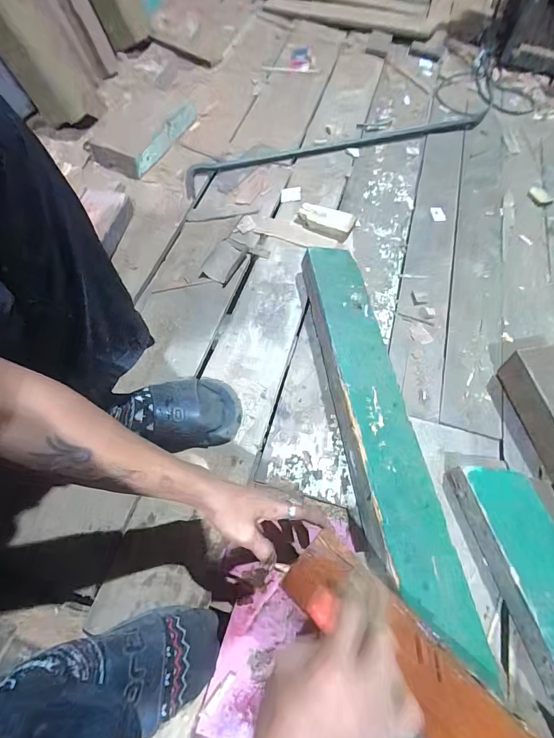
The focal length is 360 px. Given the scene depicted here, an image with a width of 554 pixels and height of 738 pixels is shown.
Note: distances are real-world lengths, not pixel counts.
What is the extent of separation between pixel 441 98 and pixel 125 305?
3.965ft

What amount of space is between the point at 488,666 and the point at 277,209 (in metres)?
0.915

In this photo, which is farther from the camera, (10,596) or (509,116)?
(509,116)

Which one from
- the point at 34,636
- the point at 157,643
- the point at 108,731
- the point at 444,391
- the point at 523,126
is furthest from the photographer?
the point at 523,126

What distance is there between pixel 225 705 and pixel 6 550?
0.372 metres

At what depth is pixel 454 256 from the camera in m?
0.820

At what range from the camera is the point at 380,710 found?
10.00 inches

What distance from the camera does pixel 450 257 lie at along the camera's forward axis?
810mm

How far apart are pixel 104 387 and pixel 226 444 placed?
0.219m

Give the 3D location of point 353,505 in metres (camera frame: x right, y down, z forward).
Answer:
(0.120, 0.217, 0.577)

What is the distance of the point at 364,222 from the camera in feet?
2.813

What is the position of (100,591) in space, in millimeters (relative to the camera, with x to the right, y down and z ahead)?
(-247, 313, 511)

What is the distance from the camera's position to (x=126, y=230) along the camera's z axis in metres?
0.827

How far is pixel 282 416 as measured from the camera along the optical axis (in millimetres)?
646

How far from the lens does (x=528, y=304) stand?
29.99 inches

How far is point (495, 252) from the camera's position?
2.700 ft

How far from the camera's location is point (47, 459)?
1.076 ft

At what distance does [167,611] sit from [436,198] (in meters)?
1.013

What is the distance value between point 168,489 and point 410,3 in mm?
1777

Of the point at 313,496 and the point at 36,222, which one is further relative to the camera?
the point at 313,496

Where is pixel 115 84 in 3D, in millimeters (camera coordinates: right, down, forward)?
(-492, -867, 1110)

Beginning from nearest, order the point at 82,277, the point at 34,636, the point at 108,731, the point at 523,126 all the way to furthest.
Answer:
the point at 108,731 → the point at 82,277 → the point at 34,636 → the point at 523,126

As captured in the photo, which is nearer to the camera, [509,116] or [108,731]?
[108,731]
